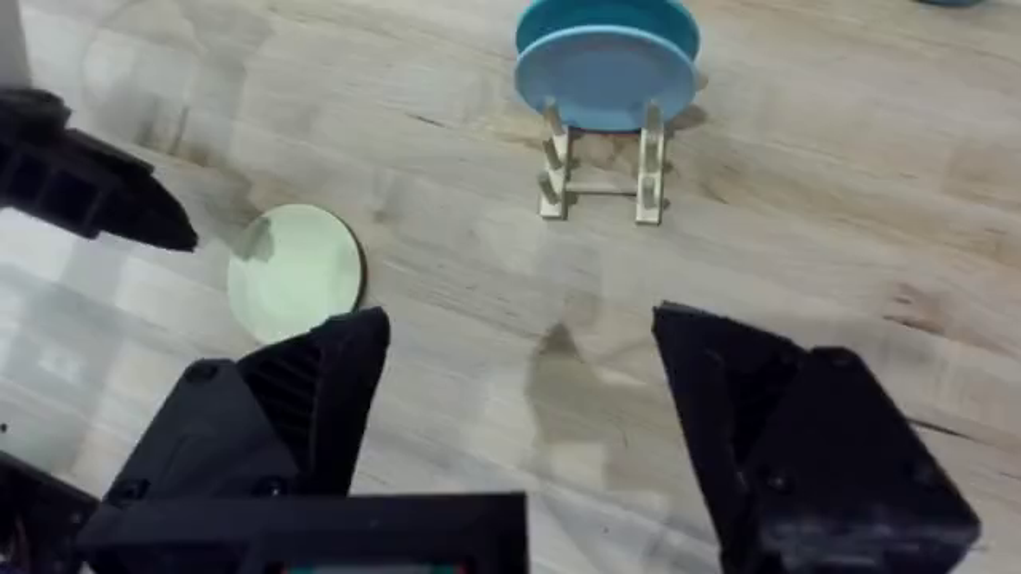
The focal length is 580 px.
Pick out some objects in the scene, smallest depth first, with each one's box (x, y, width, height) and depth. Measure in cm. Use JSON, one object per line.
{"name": "blue plate", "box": [515, 26, 181, 105], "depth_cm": 35.9}
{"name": "light green plate", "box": [228, 204, 137, 140], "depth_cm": 46.6}

